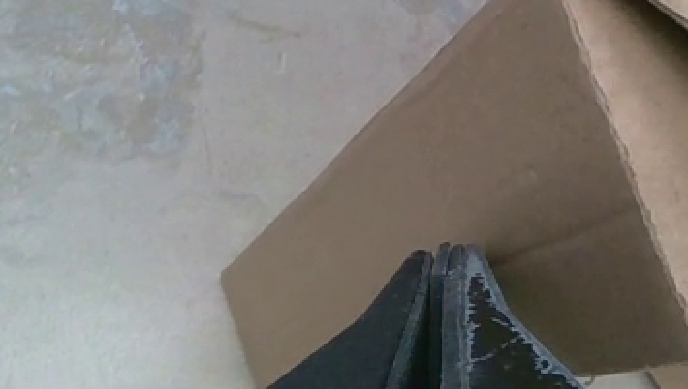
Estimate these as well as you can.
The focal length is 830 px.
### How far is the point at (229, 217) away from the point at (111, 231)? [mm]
44 millimetres.

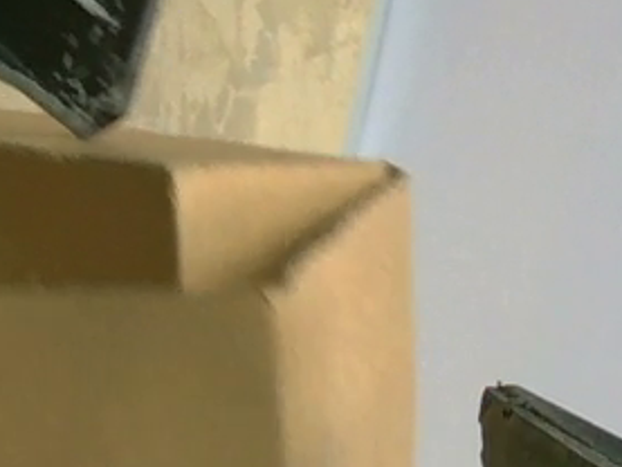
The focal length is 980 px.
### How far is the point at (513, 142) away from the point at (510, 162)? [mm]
12 millimetres.

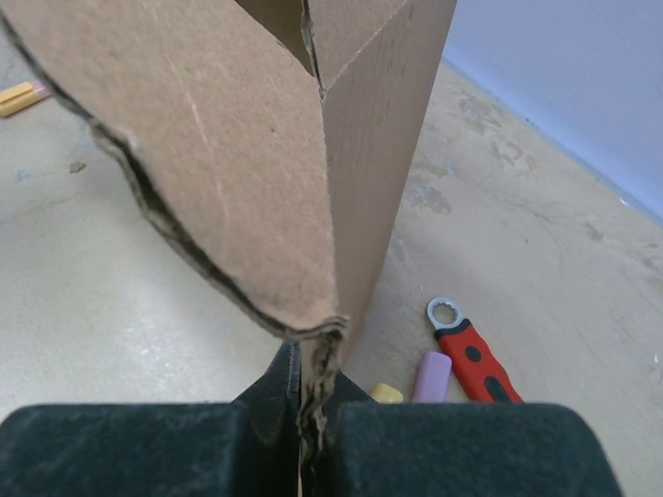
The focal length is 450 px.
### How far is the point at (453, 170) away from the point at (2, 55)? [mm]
556 millimetres.

